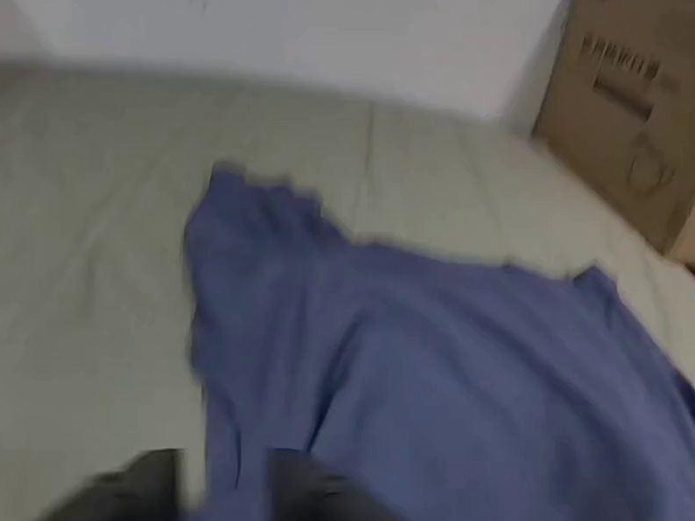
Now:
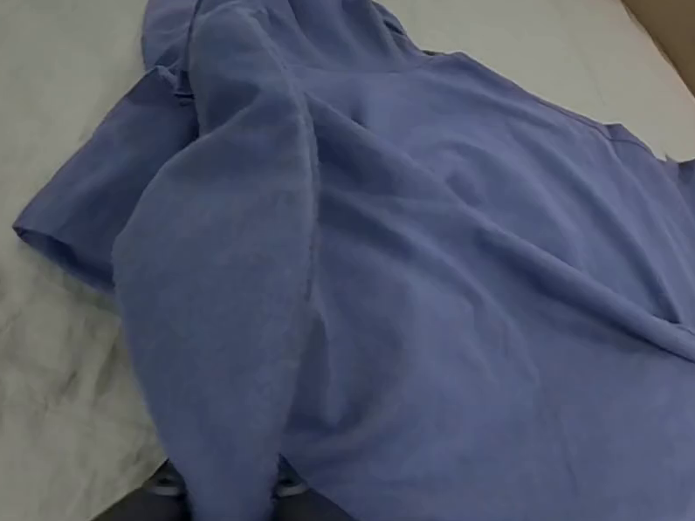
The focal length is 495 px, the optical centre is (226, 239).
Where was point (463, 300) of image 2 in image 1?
[367, 370]
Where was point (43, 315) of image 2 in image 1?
[148, 385]
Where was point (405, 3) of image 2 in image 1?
[348, 211]
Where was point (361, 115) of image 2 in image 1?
[310, 285]
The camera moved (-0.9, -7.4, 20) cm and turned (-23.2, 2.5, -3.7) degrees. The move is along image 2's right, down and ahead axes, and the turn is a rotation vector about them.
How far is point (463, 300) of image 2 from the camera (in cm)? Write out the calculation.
Match in image 1: (367, 370)
Lens distortion: too large to triangulate
Estimated depth ≈ 20.3 cm
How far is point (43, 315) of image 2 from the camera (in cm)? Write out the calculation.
Match in image 1: (148, 385)
Lens distortion: too large to triangulate
Estimated depth ≈ 18.0 cm
